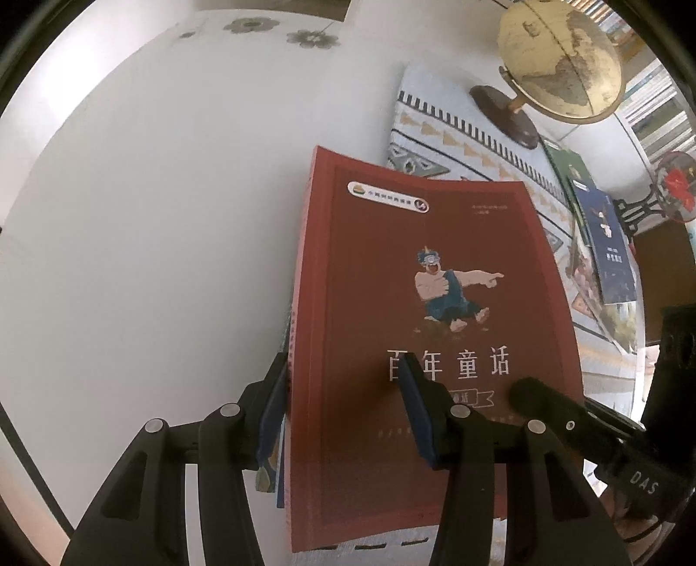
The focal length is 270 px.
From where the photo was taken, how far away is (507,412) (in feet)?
0.358

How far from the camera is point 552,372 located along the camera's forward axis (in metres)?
0.111

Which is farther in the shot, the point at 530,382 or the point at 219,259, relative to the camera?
the point at 219,259

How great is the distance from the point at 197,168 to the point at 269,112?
0.085 meters

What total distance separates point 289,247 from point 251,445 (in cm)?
13.0

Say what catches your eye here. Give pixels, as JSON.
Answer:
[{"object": "red round ornament", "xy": [677, 185]}]

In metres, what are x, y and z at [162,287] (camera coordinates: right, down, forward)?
(-0.118, -0.002, 0.144)

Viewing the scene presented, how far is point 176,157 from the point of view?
0.166 meters

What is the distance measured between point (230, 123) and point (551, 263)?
27.0 cm

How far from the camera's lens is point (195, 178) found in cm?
16.6

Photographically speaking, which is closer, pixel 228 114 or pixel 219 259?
pixel 219 259

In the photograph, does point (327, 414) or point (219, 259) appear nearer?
point (327, 414)

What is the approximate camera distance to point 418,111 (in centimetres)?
24.3

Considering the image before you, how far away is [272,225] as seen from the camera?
0.172 m

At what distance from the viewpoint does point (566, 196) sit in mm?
304

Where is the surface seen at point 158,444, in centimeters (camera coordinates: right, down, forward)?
(-5.4, 4.4, 5.3)

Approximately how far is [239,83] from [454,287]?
0.276m

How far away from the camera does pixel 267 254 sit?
0.548 ft
